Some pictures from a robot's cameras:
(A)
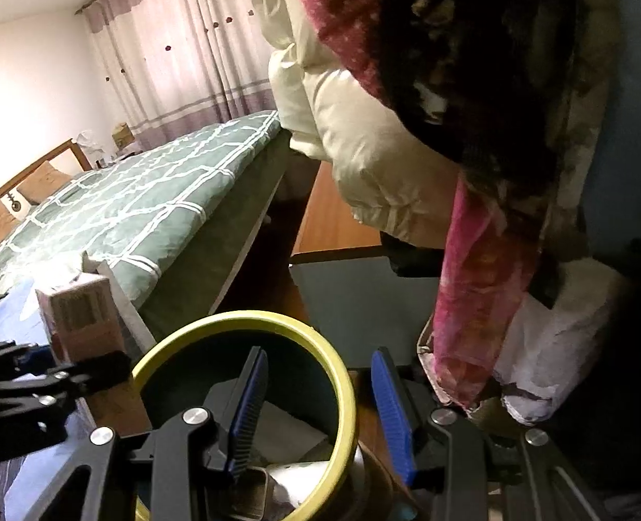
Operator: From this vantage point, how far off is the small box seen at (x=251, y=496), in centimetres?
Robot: Roughly 29.8 cm.
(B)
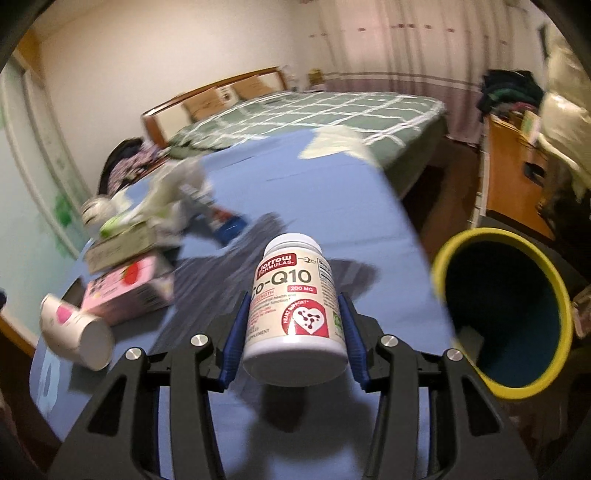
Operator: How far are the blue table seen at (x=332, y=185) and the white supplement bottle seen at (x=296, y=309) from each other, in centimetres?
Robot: Roughly 22.7 cm.
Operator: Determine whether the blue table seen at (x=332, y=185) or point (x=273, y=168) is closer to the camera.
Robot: The blue table seen at (x=332, y=185).
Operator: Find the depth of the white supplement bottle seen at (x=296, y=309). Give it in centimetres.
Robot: Roughly 8.9 cm.
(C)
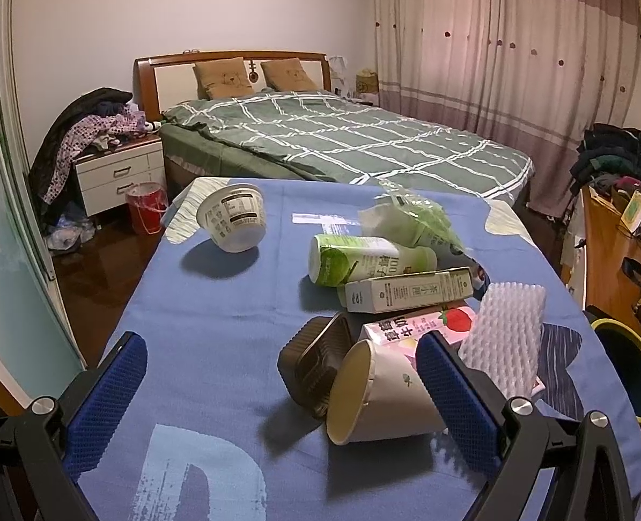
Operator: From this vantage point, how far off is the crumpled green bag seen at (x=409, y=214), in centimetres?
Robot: Roughly 39.5 cm.
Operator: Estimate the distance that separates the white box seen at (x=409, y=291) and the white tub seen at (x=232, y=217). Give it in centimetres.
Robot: Roughly 21.5 cm.
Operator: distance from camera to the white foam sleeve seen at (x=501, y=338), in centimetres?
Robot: Roughly 24.8 cm.
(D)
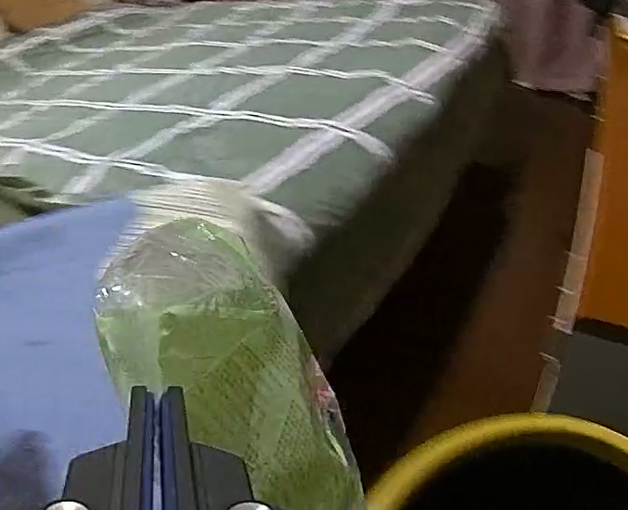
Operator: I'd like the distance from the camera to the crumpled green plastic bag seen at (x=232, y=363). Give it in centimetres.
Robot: Roughly 14.4 cm.
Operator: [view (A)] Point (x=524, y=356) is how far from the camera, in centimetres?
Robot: Roughly 13.1 cm.
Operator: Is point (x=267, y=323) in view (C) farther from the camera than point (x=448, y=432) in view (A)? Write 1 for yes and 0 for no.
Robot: 1
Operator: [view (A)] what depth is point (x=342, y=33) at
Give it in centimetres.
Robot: Roughly 10.8 cm.
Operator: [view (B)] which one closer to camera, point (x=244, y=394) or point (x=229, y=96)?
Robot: Point (x=244, y=394).
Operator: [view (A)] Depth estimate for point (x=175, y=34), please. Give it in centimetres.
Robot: Roughly 222.5 cm.
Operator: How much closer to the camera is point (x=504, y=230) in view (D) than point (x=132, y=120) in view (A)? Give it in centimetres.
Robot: 83.9 cm.
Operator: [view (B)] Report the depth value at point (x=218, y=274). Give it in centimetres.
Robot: Roughly 21.2 cm.
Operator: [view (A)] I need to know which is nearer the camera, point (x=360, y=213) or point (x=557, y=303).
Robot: Point (x=557, y=303).
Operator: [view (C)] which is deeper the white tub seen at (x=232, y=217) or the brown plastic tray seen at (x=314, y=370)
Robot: The white tub.
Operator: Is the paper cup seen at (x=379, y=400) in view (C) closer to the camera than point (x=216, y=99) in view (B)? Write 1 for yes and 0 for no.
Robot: 1
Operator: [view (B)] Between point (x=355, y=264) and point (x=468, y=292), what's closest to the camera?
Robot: Point (x=355, y=264).
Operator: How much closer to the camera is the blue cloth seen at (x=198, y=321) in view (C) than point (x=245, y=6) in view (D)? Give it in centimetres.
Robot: 204.0 cm.
